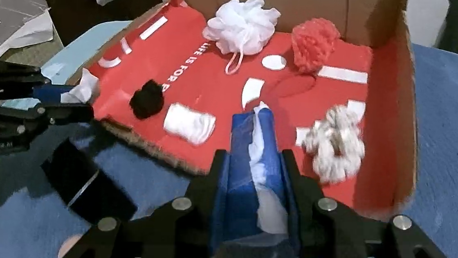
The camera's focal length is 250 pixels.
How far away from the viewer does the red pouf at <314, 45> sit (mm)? About 273 mm.
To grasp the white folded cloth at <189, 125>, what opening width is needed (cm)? About 2.9 cm.
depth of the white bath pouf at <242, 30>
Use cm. About 30.8 cm.
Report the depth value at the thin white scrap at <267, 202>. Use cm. About 9.0 cm.
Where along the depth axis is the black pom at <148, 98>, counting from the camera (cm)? About 25.9 cm.
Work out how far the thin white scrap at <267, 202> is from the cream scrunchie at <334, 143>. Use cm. About 10.8 cm.
